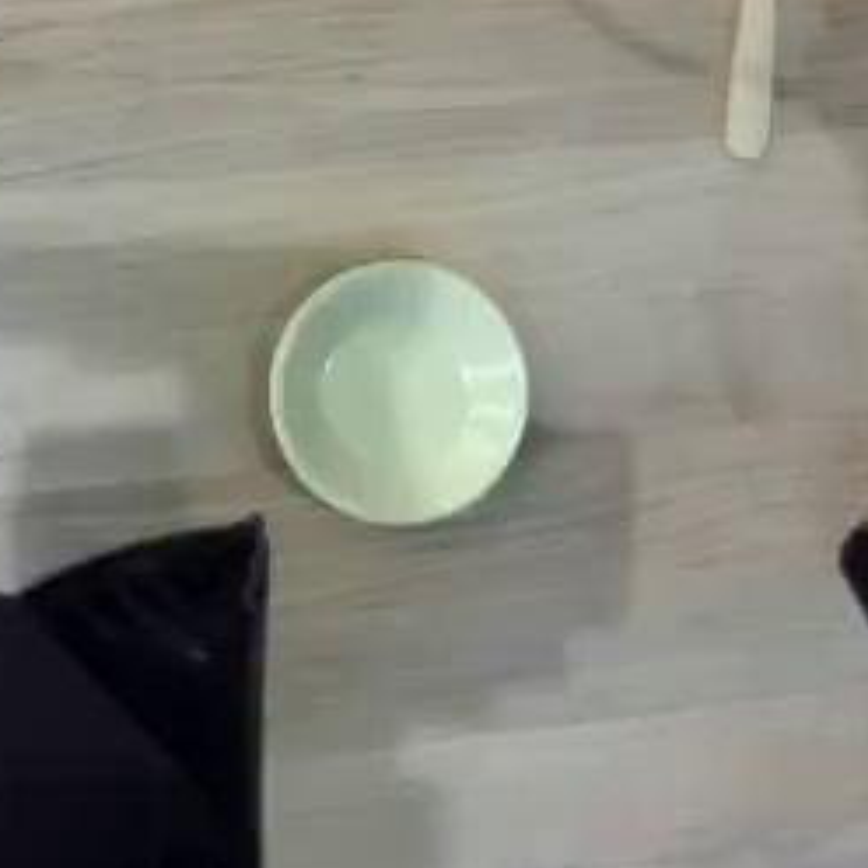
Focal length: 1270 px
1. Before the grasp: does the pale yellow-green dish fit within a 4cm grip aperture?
No.
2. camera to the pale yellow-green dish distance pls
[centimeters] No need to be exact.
39cm.
